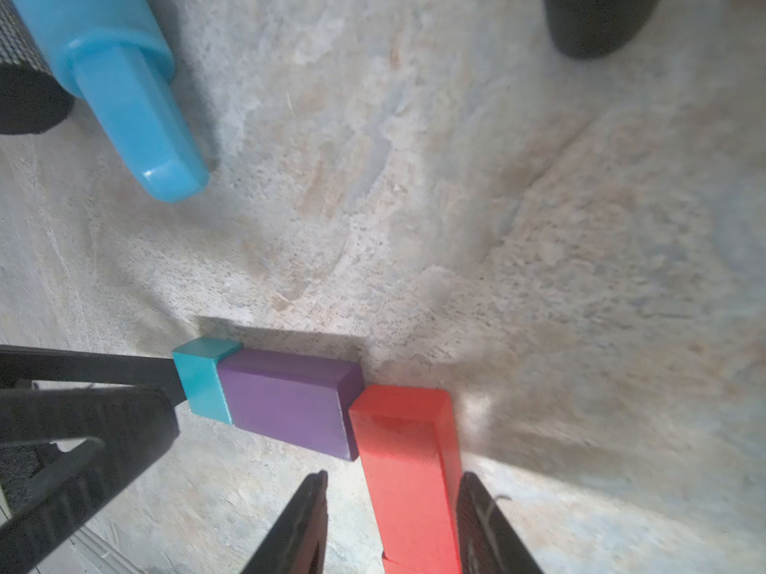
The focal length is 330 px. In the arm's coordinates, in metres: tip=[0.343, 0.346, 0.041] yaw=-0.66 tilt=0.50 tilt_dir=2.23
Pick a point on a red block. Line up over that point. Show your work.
Red block: at (402, 418)
Going straight down, the gripper lands at: (402, 468)
Offset right in the image ≈ 0.001 m
Offset up in the image ≈ 0.017 m
Image right, in the arm's axes = (cos(yaw), sin(yaw)) = (cos(-0.66), sin(-0.66)) = (0.790, -0.613)
Image up, in the arm's axes = (-sin(yaw), cos(yaw)) = (0.613, 0.790)
Move = offset right × image right + offset up × image up = 0.001 × (0.790, -0.613) + 0.017 × (0.613, 0.790) = (0.011, 0.013) m
Target = tip + move = (0.343, 0.346) + (0.011, 0.013) = (0.354, 0.359) m
Length of the move = √(0.011² + 0.013²) = 0.017 m
Already lined up (within 0.02 m)? 0.017 < 0.02, so yes
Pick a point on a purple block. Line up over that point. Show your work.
Purple block: at (292, 395)
Going straight down, the gripper lands at: (402, 468)
Offset right in the image ≈ -0.042 m
Offset up in the image ≈ 0.010 m
Image right, in the arm's axes = (cos(yaw), sin(yaw)) = (cos(-0.66), sin(-0.66)) = (0.790, -0.613)
Image up, in the arm's axes = (-sin(yaw), cos(yaw)) = (0.613, 0.790)
Move = offset right × image right + offset up × image up = -0.042 × (0.790, -0.613) + 0.010 × (0.613, 0.790) = (-0.027, 0.034) m
Target = tip + move = (0.343, 0.346) + (-0.027, 0.034) = (0.316, 0.380) m
Length of the move = √((-0.027)² + 0.034²) = 0.043 m
Already lined up (within 0.02 m)? 0.043 ≥ 0.02, so no
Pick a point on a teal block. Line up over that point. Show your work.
Teal block: at (198, 355)
Going straight down, the gripper lands at: (402, 468)
Offset right in the image ≈ -0.092 m
Offset up in the image ≈ 0.013 m
Image right, in the arm's axes = (cos(yaw), sin(yaw)) = (cos(-0.66), sin(-0.66)) = (0.790, -0.613)
Image up, in the arm's axes = (-sin(yaw), cos(yaw)) = (0.613, 0.790)
Move = offset right × image right + offset up × image up = -0.092 × (0.790, -0.613) + 0.013 × (0.613, 0.790) = (-0.065, 0.067) m
Target = tip + move = (0.343, 0.346) + (-0.065, 0.067) = (0.278, 0.413) m
Length of the move = √((-0.065)² + 0.067²) = 0.093 m
Already lined up (within 0.02 m)? 0.093 ≥ 0.02, so no
